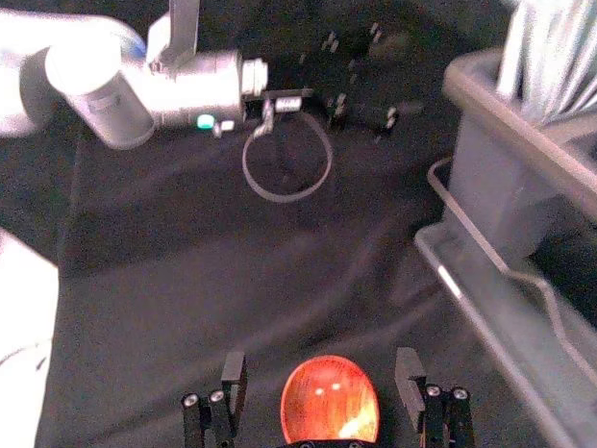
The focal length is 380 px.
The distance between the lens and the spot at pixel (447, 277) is 30.4 centimetres.
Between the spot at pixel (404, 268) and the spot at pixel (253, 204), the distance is 17.2 centimetres.
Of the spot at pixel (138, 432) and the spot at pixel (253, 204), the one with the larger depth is the spot at pixel (253, 204).
